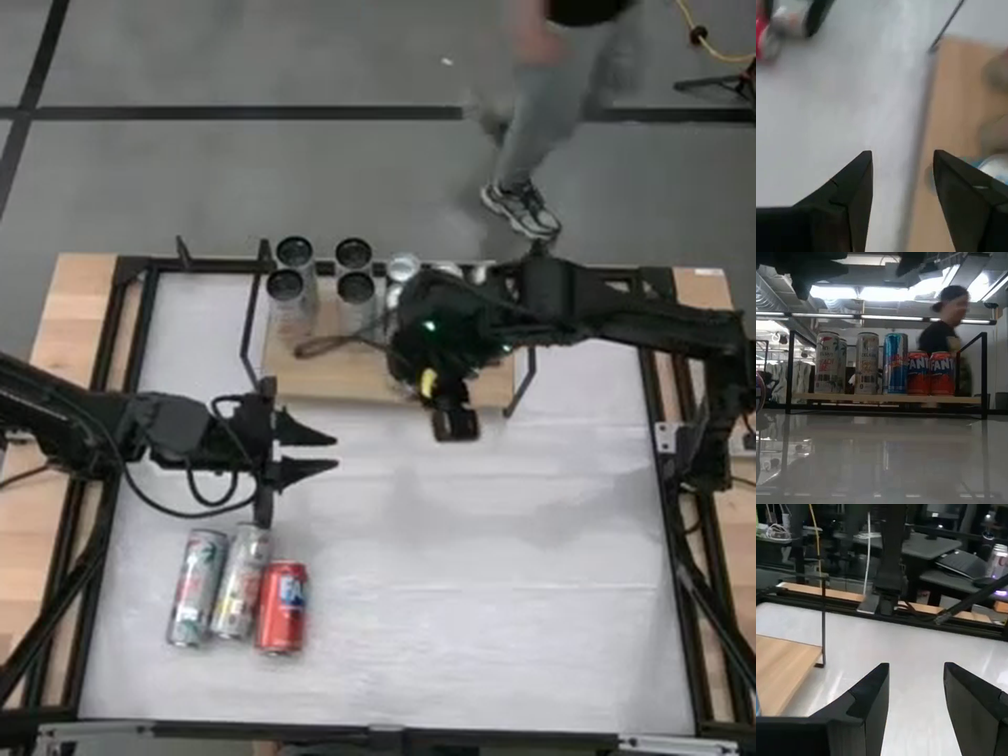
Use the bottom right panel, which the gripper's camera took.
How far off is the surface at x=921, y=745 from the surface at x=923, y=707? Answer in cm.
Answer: Around 7.4 centimetres.
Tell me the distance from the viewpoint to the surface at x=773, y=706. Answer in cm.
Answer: 30.6 centimetres from the camera.
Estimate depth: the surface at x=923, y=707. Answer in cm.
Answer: Around 39.2 centimetres.
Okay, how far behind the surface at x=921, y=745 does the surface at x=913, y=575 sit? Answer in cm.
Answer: Around 58.0 centimetres deeper.
